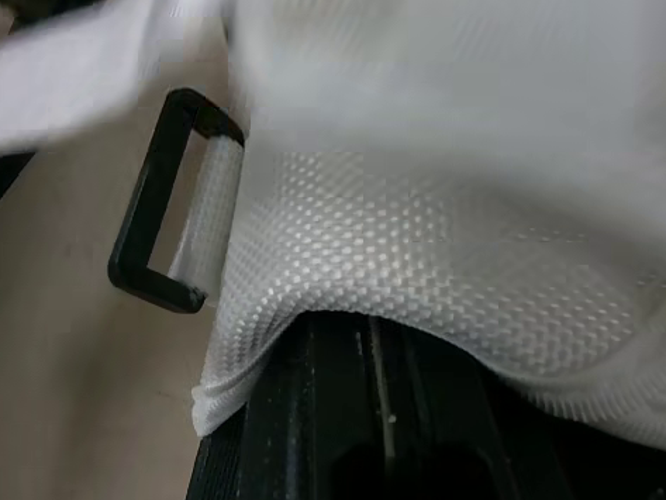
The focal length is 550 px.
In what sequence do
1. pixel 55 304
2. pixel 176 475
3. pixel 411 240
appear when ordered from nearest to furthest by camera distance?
pixel 411 240 → pixel 176 475 → pixel 55 304

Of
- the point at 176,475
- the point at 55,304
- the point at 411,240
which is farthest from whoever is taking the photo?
the point at 55,304

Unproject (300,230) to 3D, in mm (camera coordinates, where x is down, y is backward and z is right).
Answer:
(-2, -62, -4)

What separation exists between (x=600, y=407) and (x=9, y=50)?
0.380 ft

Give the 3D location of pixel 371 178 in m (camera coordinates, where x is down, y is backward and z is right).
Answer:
(-0.008, -0.063, 0.004)

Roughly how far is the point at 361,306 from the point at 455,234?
0.042ft

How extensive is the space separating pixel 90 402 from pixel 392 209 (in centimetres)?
9.3

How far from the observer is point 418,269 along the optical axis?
0.191ft

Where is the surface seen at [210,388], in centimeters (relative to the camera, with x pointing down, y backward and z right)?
(1.8, -7.2, -1.6)

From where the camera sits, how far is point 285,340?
0.205 feet

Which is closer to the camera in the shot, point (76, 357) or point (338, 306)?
point (338, 306)

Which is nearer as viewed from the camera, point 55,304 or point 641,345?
point 641,345

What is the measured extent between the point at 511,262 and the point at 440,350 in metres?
0.01

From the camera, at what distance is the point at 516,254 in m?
0.06

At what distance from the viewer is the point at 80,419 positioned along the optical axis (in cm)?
12.0

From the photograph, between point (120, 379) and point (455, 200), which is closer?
point (455, 200)

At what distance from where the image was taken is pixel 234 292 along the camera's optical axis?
2.70 inches

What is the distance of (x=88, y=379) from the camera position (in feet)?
0.41

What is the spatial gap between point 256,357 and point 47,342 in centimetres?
9.1

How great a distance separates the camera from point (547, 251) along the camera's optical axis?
0.06m

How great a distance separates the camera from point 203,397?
7.4 centimetres

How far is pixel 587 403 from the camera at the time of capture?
0.06 meters
